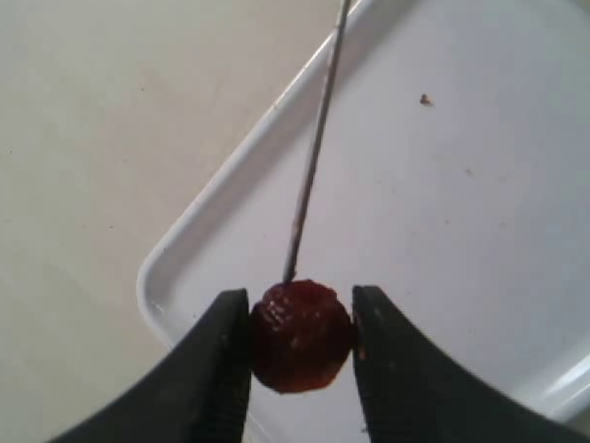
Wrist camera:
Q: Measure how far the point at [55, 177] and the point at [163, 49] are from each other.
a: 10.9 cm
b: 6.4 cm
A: a
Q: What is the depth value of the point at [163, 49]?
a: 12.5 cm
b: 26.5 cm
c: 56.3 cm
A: b
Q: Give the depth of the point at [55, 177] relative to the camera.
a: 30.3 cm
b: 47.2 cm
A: a
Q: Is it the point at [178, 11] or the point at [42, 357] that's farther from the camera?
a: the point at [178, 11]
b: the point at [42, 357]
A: b
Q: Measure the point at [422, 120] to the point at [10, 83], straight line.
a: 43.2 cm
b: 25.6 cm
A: b
